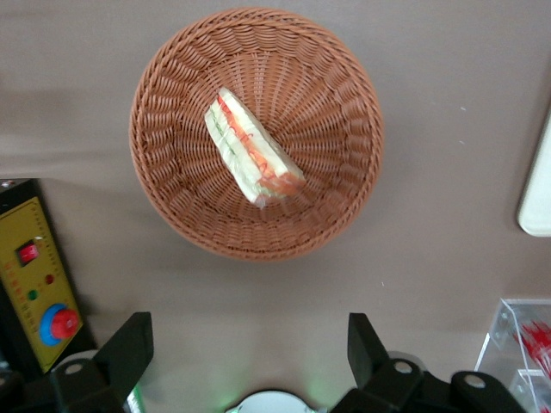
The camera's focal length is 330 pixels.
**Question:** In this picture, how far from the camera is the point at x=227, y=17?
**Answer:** The camera is 33.4 cm from the point at x=227, y=17.

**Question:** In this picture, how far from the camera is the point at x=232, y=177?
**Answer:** The camera is 43.8 cm from the point at x=232, y=177.

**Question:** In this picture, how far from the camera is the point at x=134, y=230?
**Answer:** The camera is 49.5 cm from the point at x=134, y=230.

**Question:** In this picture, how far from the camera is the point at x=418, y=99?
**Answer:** The camera is 41.3 cm from the point at x=418, y=99.

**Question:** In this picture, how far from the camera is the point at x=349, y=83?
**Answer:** The camera is 36.8 cm from the point at x=349, y=83.

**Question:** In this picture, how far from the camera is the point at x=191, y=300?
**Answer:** The camera is 54.7 cm from the point at x=191, y=300.

